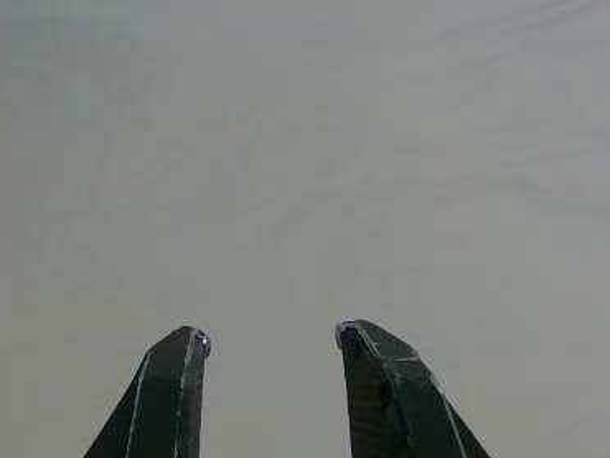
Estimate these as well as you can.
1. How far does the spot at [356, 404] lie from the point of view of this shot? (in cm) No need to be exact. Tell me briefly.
Maybe 10 centimetres.
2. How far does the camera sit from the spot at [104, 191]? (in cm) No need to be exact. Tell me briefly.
Looks like 50 centimetres.
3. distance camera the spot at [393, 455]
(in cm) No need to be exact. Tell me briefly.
Roughly 8 centimetres.
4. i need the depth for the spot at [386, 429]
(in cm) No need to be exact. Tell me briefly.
The depth is 8 centimetres.
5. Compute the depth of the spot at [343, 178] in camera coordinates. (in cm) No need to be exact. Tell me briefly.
Approximately 52 centimetres.
